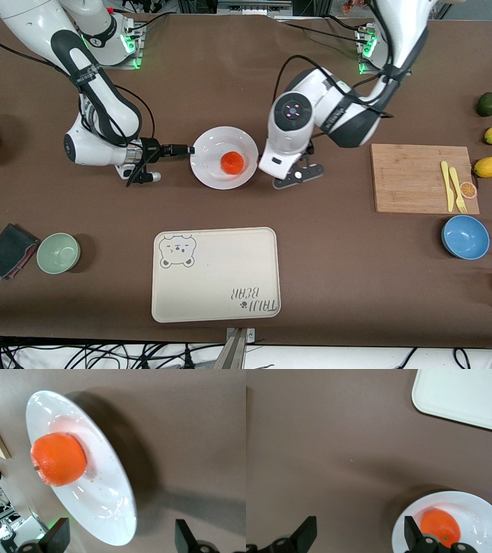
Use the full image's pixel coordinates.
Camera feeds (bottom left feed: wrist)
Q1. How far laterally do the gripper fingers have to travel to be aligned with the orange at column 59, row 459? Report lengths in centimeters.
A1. left 7.9

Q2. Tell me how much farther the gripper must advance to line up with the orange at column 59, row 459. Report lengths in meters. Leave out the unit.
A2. 0.053

